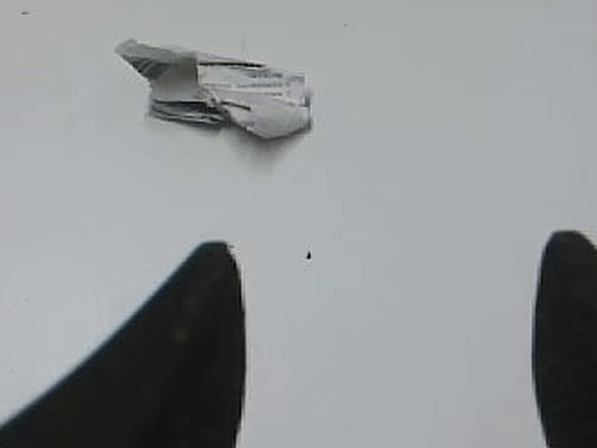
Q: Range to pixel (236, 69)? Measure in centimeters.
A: 42.2 cm
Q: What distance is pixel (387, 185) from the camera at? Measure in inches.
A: 15.7 in
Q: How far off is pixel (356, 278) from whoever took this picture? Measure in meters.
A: 0.375 m
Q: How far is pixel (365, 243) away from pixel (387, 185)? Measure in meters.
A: 0.032 m
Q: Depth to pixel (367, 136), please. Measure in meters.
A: 0.411 m
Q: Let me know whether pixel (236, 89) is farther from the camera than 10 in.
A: yes
